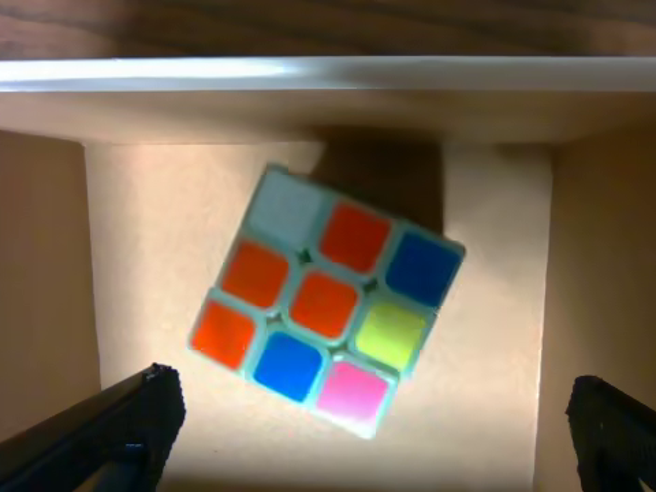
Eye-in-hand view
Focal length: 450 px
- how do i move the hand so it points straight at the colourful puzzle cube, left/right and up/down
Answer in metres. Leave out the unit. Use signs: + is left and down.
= [0.012, -0.010]
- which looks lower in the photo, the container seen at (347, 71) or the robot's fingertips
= the robot's fingertips
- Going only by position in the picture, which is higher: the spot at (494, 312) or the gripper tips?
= the spot at (494, 312)
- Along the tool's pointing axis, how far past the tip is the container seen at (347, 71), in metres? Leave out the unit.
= 0.006
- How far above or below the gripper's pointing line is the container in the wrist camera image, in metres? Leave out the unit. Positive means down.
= -0.067
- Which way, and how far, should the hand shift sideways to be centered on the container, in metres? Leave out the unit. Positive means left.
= 0.004
